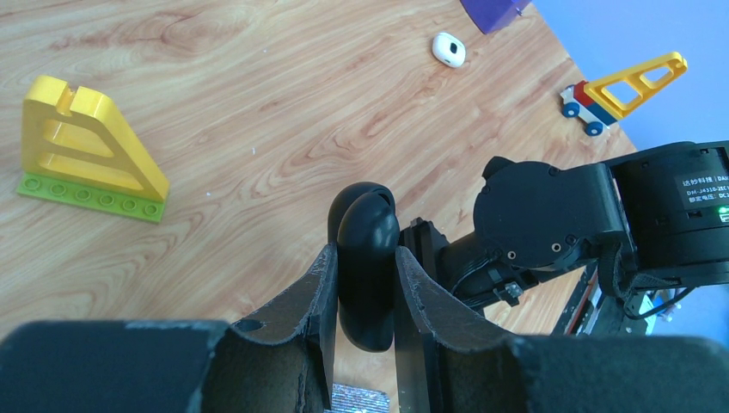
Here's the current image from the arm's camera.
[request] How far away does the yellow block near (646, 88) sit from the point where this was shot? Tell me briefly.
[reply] Around 58.6 cm.
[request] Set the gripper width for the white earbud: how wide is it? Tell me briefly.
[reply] Best guess: 5.5 cm.
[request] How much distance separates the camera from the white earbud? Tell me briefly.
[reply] It's roughly 54.1 cm from the lens.
